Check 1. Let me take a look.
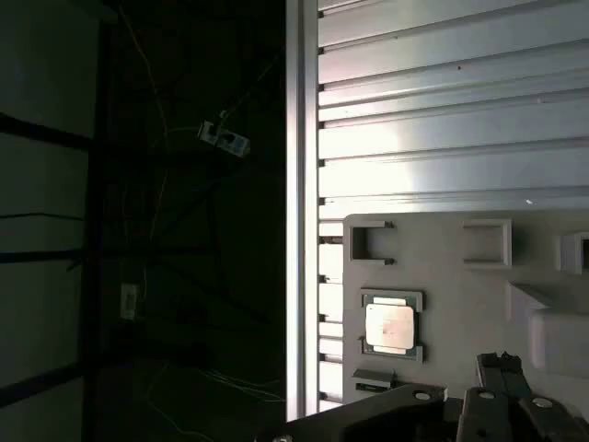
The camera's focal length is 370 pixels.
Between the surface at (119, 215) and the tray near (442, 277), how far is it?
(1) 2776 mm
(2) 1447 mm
(2) 1447 mm
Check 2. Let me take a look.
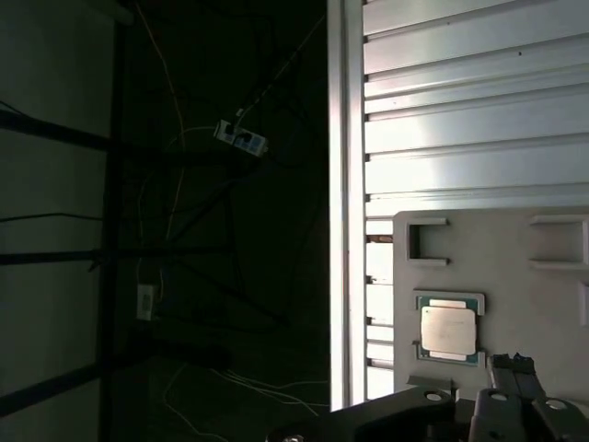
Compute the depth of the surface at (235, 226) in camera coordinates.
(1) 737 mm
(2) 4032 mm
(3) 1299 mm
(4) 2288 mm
(3) 1299 mm
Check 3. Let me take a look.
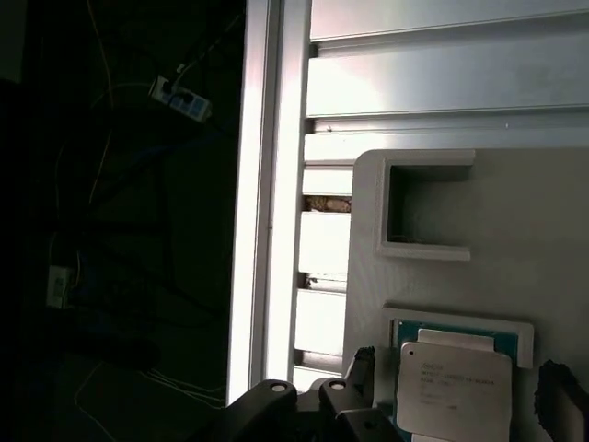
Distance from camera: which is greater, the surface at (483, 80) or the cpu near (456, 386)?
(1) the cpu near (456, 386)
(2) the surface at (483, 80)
(2) the surface at (483, 80)
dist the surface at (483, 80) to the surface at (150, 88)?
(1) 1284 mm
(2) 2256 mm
(1) 1284 mm
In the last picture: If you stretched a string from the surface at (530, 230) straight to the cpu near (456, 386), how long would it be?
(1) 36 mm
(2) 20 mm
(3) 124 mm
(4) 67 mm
(4) 67 mm
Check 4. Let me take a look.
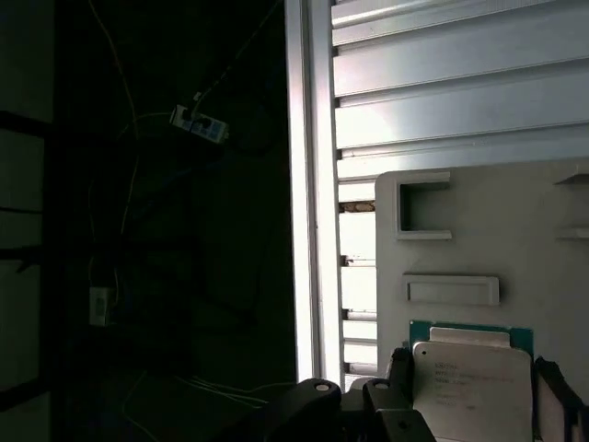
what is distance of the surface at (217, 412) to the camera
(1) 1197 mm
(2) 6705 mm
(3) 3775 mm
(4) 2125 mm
(1) 1197 mm
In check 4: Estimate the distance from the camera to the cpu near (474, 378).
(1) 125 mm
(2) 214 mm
(1) 125 mm
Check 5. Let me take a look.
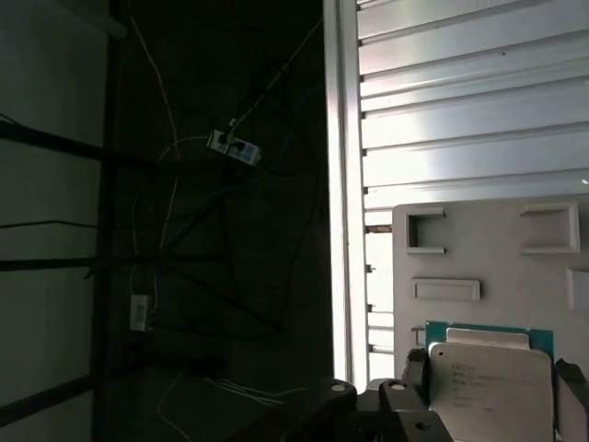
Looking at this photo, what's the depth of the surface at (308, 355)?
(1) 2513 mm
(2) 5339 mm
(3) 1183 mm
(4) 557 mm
(3) 1183 mm
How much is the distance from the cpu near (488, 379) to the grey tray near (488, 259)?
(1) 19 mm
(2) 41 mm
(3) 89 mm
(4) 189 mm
(4) 189 mm
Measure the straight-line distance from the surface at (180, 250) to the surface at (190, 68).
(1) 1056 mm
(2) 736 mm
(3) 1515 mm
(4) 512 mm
(2) 736 mm
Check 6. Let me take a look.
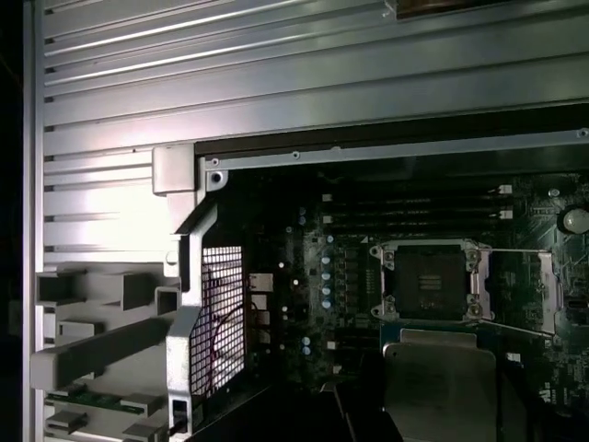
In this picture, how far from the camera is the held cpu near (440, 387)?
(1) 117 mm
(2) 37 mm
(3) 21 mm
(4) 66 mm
(1) 117 mm
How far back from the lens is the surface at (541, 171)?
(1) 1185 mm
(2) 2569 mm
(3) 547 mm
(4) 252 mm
(4) 252 mm
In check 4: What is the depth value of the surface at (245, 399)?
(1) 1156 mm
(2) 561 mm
(1) 1156 mm
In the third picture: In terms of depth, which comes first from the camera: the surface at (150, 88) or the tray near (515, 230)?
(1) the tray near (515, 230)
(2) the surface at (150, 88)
(1) the tray near (515, 230)
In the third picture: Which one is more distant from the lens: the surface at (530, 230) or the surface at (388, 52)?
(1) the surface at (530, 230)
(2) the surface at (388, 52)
(2) the surface at (388, 52)
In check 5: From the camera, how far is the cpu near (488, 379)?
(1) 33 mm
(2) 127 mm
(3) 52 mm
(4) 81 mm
(2) 127 mm
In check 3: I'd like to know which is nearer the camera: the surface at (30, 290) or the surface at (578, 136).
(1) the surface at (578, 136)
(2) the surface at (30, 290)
(1) the surface at (578, 136)
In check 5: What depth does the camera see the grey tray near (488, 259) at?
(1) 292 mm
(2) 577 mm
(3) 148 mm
(1) 292 mm
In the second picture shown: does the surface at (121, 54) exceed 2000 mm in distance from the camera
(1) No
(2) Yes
(1) No
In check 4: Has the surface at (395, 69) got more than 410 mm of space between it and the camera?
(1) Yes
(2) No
(2) No
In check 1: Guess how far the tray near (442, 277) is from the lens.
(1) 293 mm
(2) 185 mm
(1) 293 mm
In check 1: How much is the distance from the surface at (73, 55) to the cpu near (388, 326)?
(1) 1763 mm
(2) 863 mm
(1) 1763 mm
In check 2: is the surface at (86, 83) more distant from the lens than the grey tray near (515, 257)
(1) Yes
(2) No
(1) Yes
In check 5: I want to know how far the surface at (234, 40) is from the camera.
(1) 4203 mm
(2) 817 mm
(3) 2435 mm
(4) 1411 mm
(4) 1411 mm
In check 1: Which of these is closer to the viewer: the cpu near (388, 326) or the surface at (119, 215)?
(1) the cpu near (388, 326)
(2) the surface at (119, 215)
(1) the cpu near (388, 326)
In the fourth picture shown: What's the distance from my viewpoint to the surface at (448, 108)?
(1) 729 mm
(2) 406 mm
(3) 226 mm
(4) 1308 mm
(3) 226 mm
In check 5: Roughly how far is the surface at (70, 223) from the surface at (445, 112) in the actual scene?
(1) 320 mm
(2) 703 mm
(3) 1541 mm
(3) 1541 mm
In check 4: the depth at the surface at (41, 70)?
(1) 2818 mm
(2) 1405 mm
(2) 1405 mm
